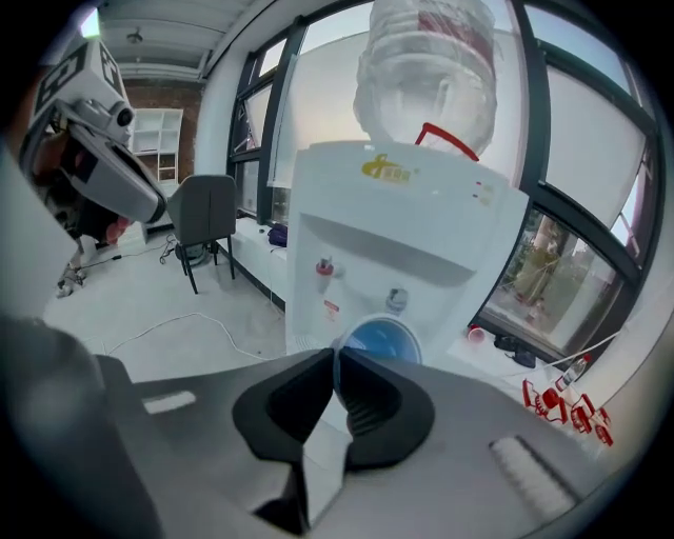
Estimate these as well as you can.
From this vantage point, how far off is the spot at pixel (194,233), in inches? The spot at pixel (194,233) sits about 28.9 in away.
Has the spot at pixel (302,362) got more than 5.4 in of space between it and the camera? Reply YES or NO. NO
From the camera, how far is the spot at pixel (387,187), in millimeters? Looks like 151 mm.
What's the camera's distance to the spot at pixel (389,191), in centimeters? Looks like 15.1 cm.
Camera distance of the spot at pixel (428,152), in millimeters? Around 118 mm.
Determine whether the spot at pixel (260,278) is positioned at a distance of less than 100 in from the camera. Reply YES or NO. YES
